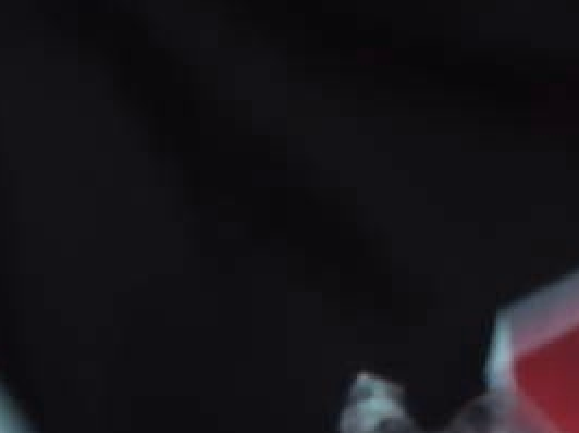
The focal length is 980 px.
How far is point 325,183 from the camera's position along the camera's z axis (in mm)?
200

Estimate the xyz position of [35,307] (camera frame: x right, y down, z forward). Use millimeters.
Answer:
(-44, 16, 171)

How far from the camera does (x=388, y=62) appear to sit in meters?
0.212

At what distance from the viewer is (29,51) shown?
17.1cm

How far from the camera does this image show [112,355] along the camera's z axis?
0.178 m

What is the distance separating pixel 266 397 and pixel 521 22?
0.103m

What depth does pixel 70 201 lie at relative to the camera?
173 mm

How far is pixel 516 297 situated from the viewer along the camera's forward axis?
0.230m

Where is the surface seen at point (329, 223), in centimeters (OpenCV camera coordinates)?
(0.8, 0.1, 20.1)

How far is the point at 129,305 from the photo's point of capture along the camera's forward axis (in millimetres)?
180

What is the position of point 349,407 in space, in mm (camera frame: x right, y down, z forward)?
(11, 38, 205)

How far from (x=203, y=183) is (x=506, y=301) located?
0.078 meters

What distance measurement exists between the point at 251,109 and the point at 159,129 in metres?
0.019

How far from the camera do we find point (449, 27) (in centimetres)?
21.8

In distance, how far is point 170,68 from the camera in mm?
184

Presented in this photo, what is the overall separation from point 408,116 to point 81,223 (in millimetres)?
77
